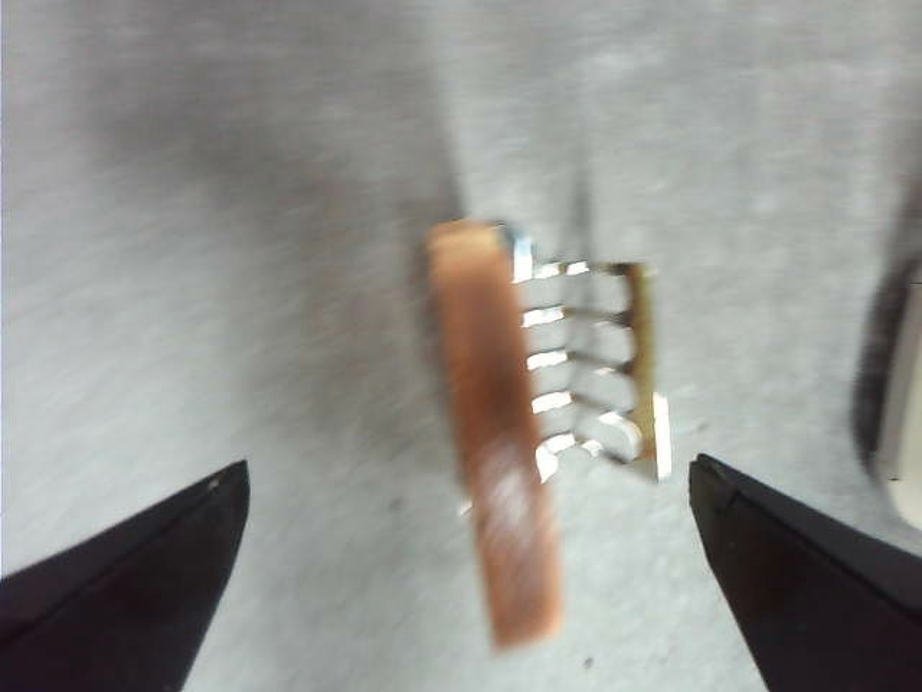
1. Quick one: lateral offset from the jaws to the slice near column 497, row 431?
Right 0.006m.
2. How far forward of the tool tip is the slice near column 497, row 431, along the tool axis?
A: 0.071m
B: 0.039m
C: 0.021m
D: 0.131m
C
